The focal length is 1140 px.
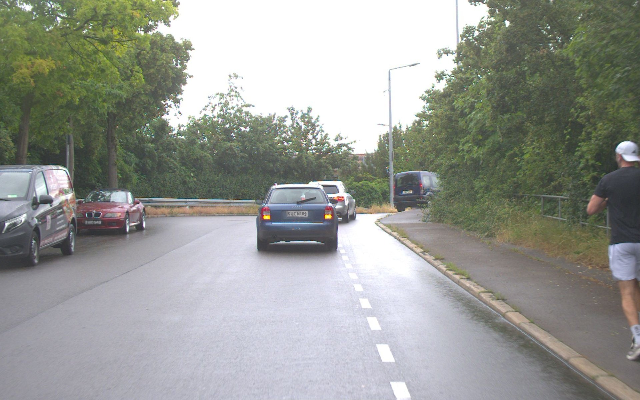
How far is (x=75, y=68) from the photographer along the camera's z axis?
32.2 metres

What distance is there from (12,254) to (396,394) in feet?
43.7

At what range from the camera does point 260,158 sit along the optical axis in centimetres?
6157

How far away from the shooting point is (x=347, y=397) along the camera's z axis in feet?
27.5

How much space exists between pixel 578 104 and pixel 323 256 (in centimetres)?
592

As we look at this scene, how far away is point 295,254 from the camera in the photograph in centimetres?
2357

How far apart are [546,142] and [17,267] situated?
41.1 ft

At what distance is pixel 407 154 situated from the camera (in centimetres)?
7421

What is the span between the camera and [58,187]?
2256 centimetres

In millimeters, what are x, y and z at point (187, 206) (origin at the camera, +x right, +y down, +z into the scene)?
(-6332, 499, 55408)

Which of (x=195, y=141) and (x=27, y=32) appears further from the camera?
(x=195, y=141)

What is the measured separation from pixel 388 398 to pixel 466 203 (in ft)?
94.6

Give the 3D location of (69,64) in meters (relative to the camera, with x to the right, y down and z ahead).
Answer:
(-6.53, -3.44, 30.03)

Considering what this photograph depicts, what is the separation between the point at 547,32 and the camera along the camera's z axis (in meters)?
21.4

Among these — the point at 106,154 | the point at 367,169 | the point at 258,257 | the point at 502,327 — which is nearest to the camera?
the point at 502,327

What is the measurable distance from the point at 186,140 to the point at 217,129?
6.35 meters

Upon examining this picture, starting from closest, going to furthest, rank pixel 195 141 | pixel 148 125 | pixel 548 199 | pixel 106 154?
pixel 548 199
pixel 106 154
pixel 148 125
pixel 195 141

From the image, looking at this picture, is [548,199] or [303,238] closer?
[303,238]

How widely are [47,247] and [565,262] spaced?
9.43 metres

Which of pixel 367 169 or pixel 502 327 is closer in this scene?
pixel 502 327

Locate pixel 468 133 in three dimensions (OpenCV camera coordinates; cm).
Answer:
(443, -183, 3350)

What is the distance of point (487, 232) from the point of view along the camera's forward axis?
27.5 meters

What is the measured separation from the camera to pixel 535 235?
2405 centimetres
